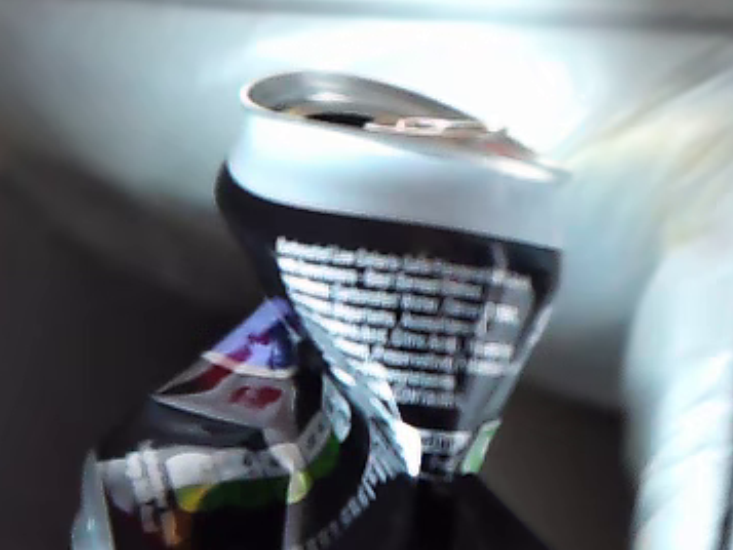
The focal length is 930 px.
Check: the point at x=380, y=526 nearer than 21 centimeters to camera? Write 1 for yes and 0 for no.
1
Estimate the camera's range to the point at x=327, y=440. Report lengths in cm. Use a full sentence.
The depth of the point at x=327, y=440 is 15.9 centimeters.
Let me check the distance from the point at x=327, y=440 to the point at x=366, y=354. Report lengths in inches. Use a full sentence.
Measured in 3D, the distance from the point at x=327, y=440 to the point at x=366, y=354 is 1.3 inches.
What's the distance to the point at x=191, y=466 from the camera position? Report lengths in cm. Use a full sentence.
From the viewpoint of this photo, the point at x=191, y=466 is 16.2 centimeters away.
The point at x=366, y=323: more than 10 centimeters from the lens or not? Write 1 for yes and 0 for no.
1
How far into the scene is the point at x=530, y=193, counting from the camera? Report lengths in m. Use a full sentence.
The camera sees the point at x=530, y=193 at a depth of 0.127 meters.
